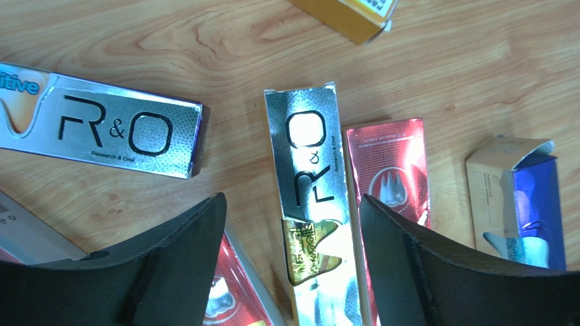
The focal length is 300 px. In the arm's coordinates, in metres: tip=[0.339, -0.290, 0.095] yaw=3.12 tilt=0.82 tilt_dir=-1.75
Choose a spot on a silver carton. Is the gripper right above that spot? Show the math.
Silver carton: pixel (311, 196)
Spot straight below the gripper: (282, 190)
Error right in the picture ~ 0.020 m
Error up in the picture ~ -0.004 m
Picture right, in the arm's axes = (cos(yaw), sin(yaw)) = (cos(3.12), sin(3.12)) = (-1.000, 0.022)
Picture up, in the arm's axes = (-sin(yaw), cos(yaw)) = (-0.022, -1.000)
Move = error right * picture right + error up * picture up = 0.020 * (-1.000, 0.022) + (-0.004) * (-0.022, -1.000) = (-0.020, 0.004) m
Goal = tip + move = (0.339, -0.290) + (-0.020, 0.004) = (0.319, -0.286) m
Length of the move = sqrt((-0.020)**2 + 0.004**2) = 0.02040 m
Lined up (within 0.02 m)? 0.02040 >= 0.02, so no
